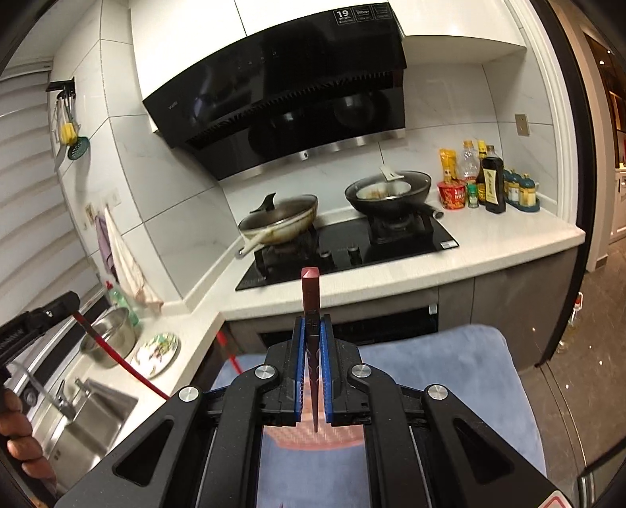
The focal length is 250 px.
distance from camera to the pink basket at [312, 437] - 30.7 cm
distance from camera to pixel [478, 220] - 76.8 cm
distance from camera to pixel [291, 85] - 64.2 cm
